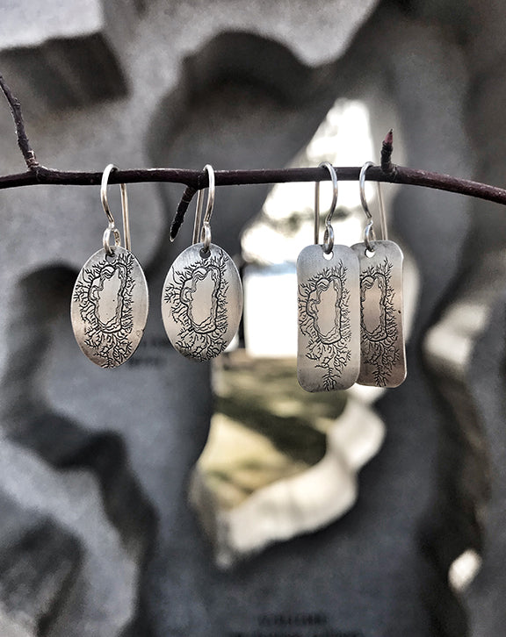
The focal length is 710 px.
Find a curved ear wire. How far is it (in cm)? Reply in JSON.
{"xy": [330, 211], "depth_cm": 13.9}
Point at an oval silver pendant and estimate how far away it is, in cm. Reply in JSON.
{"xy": [110, 307], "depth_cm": 13.7}
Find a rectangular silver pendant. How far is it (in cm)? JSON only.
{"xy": [381, 315], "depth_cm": 14.3}
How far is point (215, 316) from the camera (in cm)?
13.7
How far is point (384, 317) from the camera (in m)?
0.143
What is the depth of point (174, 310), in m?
0.137
